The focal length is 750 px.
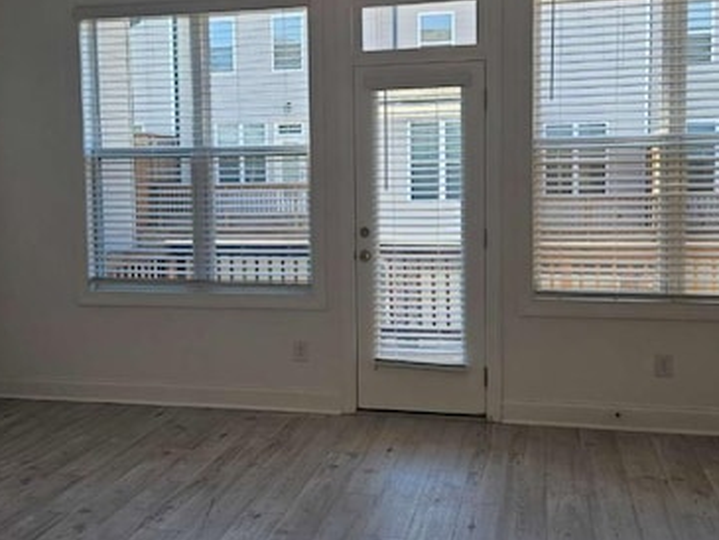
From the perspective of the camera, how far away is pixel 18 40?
473 centimetres

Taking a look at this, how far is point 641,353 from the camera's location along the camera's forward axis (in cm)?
418

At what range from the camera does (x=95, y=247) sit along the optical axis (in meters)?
4.84

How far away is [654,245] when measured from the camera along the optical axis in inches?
162

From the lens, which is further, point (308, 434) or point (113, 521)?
point (308, 434)

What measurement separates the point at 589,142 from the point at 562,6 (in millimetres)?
763

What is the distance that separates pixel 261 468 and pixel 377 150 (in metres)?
1.87

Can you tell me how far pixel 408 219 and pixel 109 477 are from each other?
6.86 feet

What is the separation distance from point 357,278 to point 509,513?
171cm

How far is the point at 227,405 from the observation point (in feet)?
15.5

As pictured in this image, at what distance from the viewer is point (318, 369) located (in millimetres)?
4592

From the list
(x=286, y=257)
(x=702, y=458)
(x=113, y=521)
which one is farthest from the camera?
(x=286, y=257)

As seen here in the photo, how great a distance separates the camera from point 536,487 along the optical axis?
137 inches

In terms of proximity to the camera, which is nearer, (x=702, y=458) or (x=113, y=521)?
(x=113, y=521)

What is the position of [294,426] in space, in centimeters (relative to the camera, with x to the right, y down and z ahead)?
(-37, 89, 435)

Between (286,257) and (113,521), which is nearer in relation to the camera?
(113,521)

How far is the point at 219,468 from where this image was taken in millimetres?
3749

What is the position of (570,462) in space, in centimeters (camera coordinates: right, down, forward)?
(104, 94, 378)

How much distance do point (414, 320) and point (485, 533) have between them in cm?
157

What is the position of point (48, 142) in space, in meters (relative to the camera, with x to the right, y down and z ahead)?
(-2.00, -0.82, 4.78)

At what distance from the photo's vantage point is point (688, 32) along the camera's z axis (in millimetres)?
3942

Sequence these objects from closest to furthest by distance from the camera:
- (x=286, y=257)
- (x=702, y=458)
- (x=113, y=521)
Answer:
(x=113, y=521) < (x=702, y=458) < (x=286, y=257)

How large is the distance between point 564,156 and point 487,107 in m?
0.51
